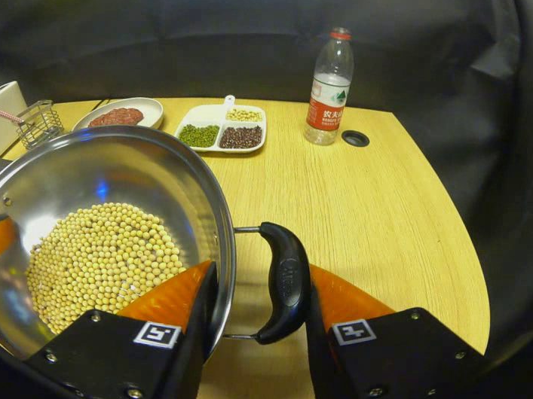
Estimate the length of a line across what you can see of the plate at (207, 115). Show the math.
Actual span: about 16.6 cm
Opposite edges: (179, 124), (266, 124)
Span in pixels = 266 - 179 = 87 px
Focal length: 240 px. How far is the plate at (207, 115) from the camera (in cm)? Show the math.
Distance = focal length * actual span / span in pixels = 240 * 16.6 / 87 = 45.8 cm
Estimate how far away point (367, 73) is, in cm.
46.4
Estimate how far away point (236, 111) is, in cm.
48.8
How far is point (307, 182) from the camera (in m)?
0.338
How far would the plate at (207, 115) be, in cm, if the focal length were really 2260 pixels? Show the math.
Distance = focal length * actual span / span in pixels = 2260 * 16.6 / 87 = 431.2 cm
